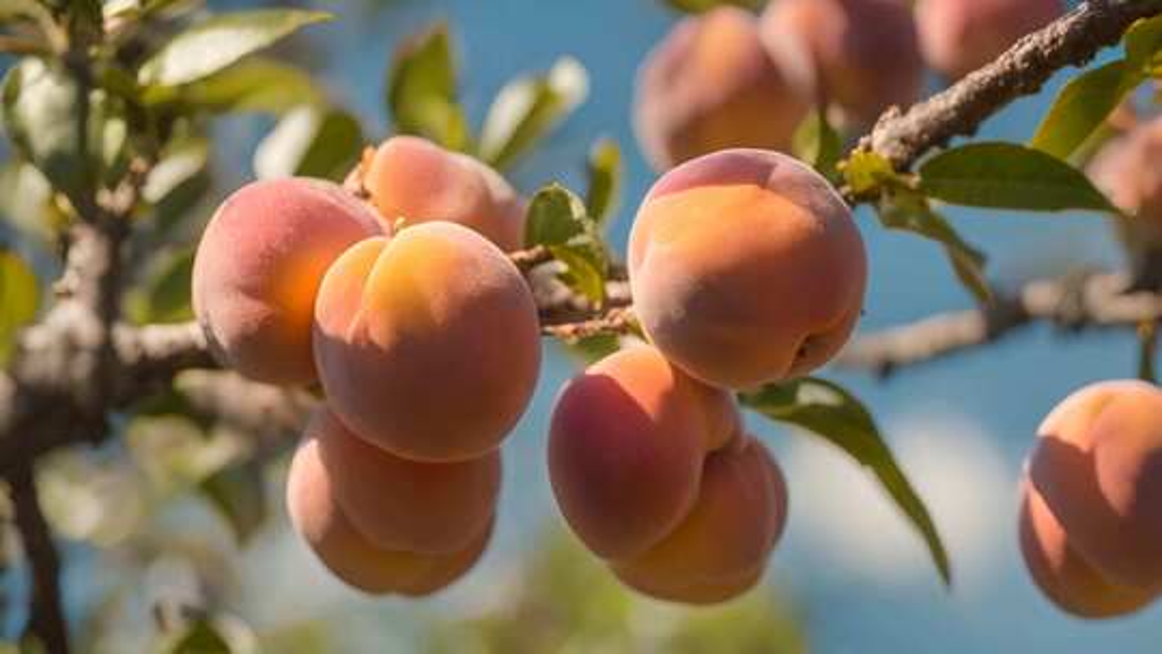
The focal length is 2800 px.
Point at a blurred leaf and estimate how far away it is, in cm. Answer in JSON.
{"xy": [851, 439], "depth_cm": 86.2}
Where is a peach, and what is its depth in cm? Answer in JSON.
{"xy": [427, 343], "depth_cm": 75.2}
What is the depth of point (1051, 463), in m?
0.85
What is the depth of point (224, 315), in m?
0.78
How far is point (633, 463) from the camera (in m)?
0.79
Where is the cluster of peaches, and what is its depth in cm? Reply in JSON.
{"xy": [478, 358], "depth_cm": 75.1}
